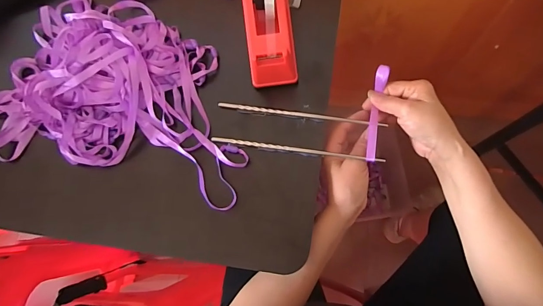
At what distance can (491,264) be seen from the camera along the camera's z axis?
0.373 m

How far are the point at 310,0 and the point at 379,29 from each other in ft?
1.037

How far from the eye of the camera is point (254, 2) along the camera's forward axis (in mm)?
431

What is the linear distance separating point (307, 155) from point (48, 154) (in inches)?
14.55

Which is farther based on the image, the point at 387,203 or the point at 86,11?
the point at 387,203

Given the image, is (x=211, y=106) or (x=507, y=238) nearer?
(x=507, y=238)

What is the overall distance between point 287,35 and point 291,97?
0.265 ft

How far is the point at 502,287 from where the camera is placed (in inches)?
14.22

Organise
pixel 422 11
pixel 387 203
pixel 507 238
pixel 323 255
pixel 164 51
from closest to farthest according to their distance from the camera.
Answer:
pixel 507 238 < pixel 323 255 < pixel 164 51 < pixel 422 11 < pixel 387 203

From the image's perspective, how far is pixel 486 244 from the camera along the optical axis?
0.375m

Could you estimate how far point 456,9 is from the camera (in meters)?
0.665

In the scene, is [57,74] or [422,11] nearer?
[57,74]

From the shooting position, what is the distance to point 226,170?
1.466 feet

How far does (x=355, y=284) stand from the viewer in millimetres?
1059

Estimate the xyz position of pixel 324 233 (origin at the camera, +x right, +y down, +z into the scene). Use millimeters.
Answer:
(69, 103, 436)

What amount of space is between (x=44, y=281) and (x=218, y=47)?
2.487ft

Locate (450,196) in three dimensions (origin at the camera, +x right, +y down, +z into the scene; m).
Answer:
(0.222, 0.054, 0.411)

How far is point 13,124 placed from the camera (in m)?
0.506

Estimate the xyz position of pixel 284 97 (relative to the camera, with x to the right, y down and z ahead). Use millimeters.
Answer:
(19, -76, 467)

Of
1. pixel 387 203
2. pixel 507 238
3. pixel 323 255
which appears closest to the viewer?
pixel 507 238

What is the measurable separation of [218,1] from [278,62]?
0.184 metres

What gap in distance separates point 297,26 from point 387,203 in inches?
33.43

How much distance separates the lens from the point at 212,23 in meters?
0.517
